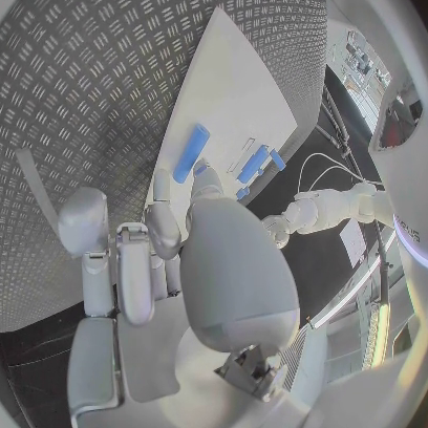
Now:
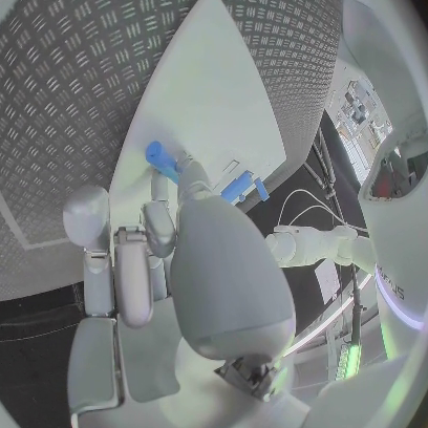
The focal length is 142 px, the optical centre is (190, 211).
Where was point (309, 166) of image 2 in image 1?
[321, 127]
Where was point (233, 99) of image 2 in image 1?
[244, 88]
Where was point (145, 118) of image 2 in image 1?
[179, 120]
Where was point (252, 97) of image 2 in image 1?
[259, 81]
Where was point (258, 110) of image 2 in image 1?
[265, 91]
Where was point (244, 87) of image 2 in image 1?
[252, 76]
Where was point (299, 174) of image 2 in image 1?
[312, 138]
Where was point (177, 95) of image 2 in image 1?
[202, 97]
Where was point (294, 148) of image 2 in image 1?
[303, 115]
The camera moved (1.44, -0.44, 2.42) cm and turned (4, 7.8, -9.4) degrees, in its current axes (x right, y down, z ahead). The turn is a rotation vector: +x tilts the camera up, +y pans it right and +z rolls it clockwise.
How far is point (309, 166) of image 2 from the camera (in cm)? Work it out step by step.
Match in image 1: (321, 127)
Lens distortion: too large to triangulate
Estimated depth ≈ 58.6 cm
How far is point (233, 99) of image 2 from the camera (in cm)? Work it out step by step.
Match in image 1: (244, 88)
Lens distortion: too large to triangulate
Estimated depth ≈ 9.7 cm
